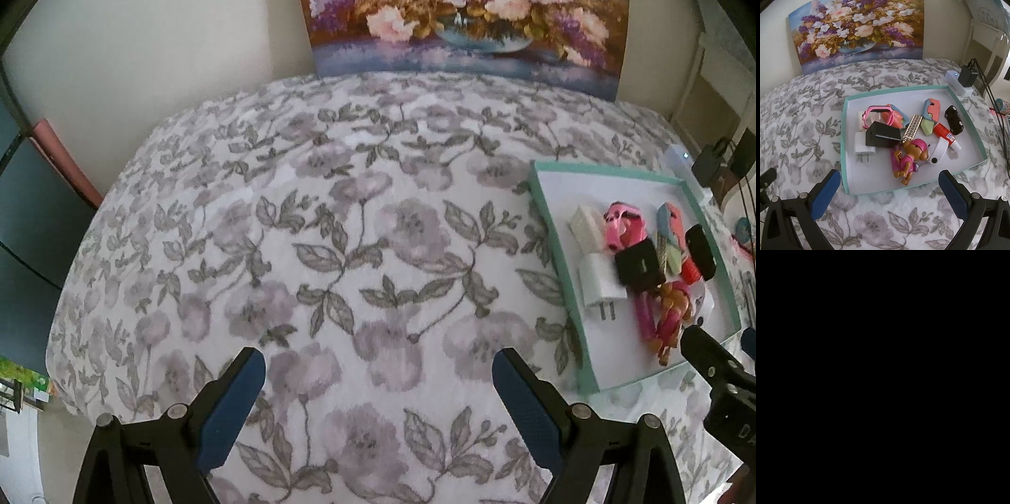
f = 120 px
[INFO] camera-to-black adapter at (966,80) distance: 0.279 m.
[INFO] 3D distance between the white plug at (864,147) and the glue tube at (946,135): 0.165 m.
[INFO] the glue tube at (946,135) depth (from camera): 0.220 m.
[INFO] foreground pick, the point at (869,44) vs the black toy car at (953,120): The black toy car at (953,120).
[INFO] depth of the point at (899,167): 0.198 m.
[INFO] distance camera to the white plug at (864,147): 0.209 m.
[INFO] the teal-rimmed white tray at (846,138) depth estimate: 0.247 m.
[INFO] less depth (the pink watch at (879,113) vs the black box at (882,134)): The black box.
